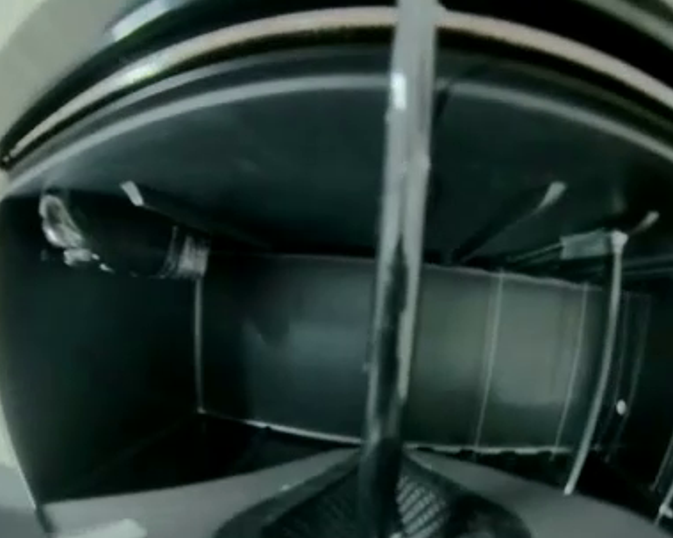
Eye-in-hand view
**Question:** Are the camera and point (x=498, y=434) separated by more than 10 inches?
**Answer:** Yes.

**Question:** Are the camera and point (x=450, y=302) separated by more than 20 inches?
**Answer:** No.

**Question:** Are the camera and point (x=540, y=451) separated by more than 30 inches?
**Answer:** No.

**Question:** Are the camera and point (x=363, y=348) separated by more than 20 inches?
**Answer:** No.

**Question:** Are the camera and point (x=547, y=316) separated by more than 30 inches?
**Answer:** No.

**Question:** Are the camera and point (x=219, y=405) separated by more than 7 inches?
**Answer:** Yes.

